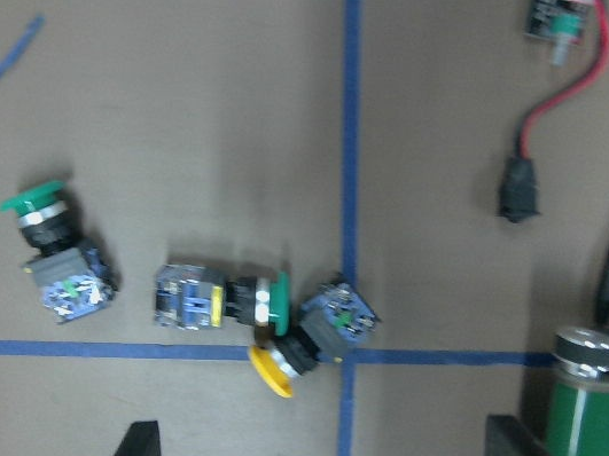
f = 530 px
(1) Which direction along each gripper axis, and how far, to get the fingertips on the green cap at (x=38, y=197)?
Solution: Head 14.7 cm left, 6.5 cm up and 14.3 cm forward.
